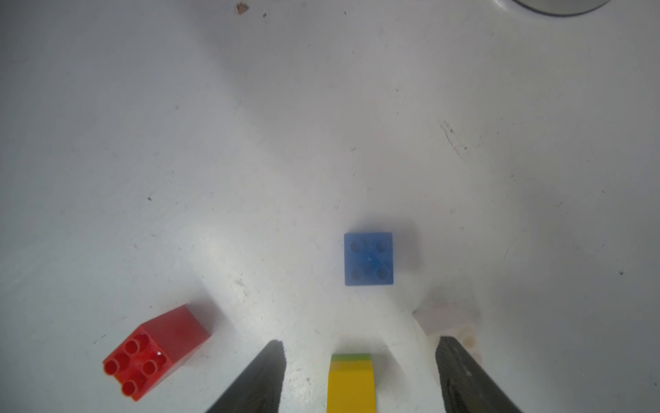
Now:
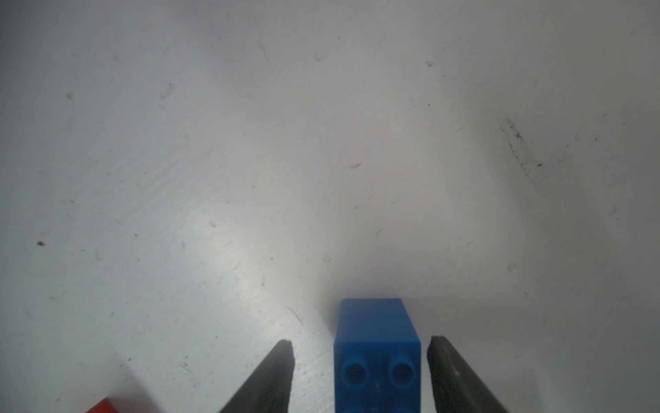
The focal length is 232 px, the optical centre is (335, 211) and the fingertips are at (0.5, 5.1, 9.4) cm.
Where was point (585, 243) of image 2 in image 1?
[496, 196]
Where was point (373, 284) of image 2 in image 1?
[366, 223]
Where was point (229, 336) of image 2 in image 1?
[270, 259]
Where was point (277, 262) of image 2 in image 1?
[304, 209]
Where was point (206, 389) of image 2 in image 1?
[254, 297]
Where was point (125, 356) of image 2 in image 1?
[200, 274]
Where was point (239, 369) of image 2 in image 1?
[277, 281]
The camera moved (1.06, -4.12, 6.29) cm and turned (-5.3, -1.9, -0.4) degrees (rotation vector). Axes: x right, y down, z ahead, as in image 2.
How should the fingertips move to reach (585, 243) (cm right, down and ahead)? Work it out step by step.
Same point in image 1: (496, 196)
Lens distortion: small
Without the rotation = (496, 196) rotated by (5.3, 1.9, 0.4) degrees = (510, 175)
Parallax in x = 510 - 585 = -75 px
Pixels from centre = 510 - 335 = 175 px
Depth = (focal length · move right - pixels from centre · move ahead) / parallax = (232 · 1.06 - 175 · 6.29) / (-75) = (245.92 - 1100.75) / (-75) = -854.83 / (-75) = 11.4 cm
Right of the camera = (x - centre x) · depth / focal length = (585 - 335) · 11.4 / 232 = 12.3 cm
Down from the camera = (y - centre y) · depth / focal length = (243 - 211) · 11.4 / 232 = 1.6 cm
Offset = (right, down, depth) - fingertips = (12.3, 1.6, 11.4) - (0.5, 5.1, 9.4) = (11.8, -3.5, 2.0) cm
Between the fingers? no
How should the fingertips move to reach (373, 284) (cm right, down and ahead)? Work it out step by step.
Same point in image 1: (366, 223)
Lens distortion: small
Without the rotation = (366, 223) rotated by (5.3, 1.9, 0.4) degrees = (374, 202)
Parallax in y = 202 - 284 = -82 px
Pixels from centre = 202 - 211 = -9 px
Depth = (focal length · move down - pixels from centre · move ahead) / parallax = (232 · (-4.12) - (-9) · 6.29) / (-82) = (-955.84 - (-56.61)) / (-82) = -899.23 / (-82) = 11.0 cm
Right of the camera ≈ 1.8 cm
Down from the camera ≈ 3.3 cm
Offset = (right, down, depth) - fingertips = (1.8, 3.3, 11.0) - (0.5, 5.1, 9.4) = (1.3, -1.8, 1.6) cm
Between the fingers? no
